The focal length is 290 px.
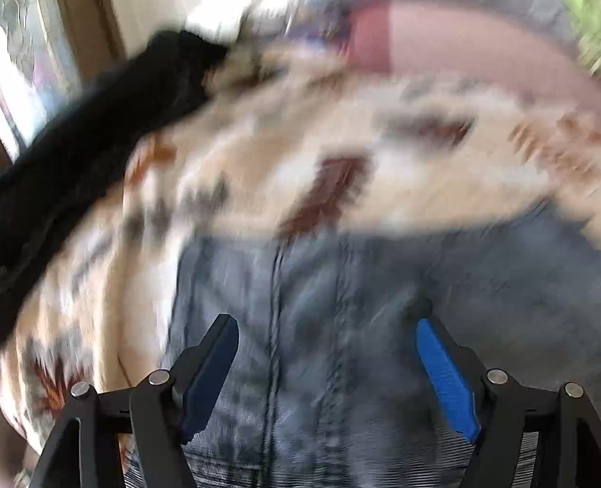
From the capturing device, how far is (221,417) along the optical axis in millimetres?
121

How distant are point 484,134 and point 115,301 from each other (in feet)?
1.359

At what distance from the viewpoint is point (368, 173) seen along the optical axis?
26.0 centimetres

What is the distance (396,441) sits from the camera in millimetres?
99

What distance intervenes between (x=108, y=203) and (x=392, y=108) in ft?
1.272

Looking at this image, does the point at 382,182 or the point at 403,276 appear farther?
the point at 382,182

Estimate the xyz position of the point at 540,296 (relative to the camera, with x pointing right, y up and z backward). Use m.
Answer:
(0.155, -0.035, -0.141)

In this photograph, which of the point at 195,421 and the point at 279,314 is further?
the point at 279,314

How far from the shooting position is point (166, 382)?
0.070m

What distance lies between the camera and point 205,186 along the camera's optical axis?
0.842 ft

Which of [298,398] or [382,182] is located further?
[382,182]

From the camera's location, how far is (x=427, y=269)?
0.496 feet

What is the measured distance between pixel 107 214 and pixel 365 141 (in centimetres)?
30.3

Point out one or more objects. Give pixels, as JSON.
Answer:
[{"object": "black garment", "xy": [65, 201]}, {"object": "window", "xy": [17, 34]}]

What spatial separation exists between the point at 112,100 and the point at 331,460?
45.9 centimetres

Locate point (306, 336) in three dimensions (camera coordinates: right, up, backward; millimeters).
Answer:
(3, -43, -133)

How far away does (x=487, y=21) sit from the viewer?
0.353 m

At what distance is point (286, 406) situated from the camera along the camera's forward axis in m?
0.120
